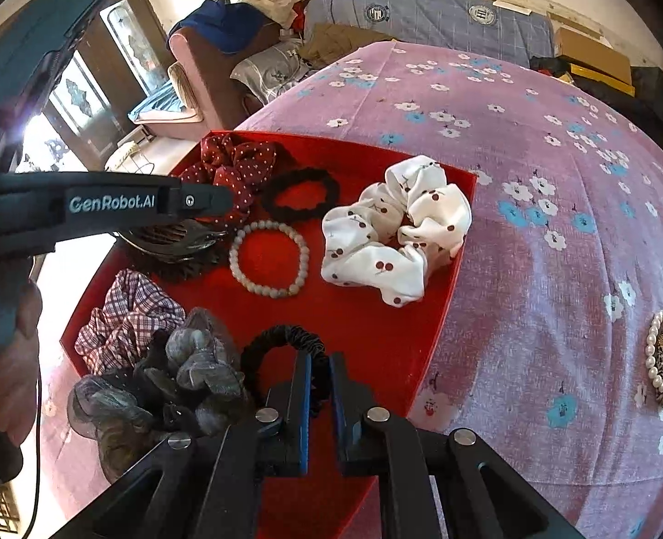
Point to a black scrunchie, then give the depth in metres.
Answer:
[281,339], 0.137 metres

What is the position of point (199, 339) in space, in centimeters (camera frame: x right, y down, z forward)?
(-6.5, 3.4, 12.4)

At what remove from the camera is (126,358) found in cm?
13.3

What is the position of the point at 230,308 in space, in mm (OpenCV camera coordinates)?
(-63, 24, 167)

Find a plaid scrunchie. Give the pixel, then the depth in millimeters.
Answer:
(130, 314), 137 millimeters

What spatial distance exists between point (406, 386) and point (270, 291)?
9.5 cm

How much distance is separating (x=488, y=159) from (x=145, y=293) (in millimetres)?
294

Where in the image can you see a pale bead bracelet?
[270, 259]

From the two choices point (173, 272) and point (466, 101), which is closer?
point (173, 272)

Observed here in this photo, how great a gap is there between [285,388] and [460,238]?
0.344ft

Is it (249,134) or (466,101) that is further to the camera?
(466,101)

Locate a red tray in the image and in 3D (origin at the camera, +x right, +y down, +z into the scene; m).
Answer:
[395, 344], at (0.034, 0.039, 0.143)

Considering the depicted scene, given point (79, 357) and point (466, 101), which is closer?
point (79, 357)

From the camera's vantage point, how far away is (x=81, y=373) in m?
0.12

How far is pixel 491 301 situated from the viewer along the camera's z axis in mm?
148

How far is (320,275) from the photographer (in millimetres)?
170

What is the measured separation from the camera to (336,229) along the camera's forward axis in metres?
0.15

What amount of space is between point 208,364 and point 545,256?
216 millimetres

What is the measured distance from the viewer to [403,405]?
12.6cm

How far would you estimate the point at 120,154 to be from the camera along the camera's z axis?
62.84 inches

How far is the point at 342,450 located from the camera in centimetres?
6.4
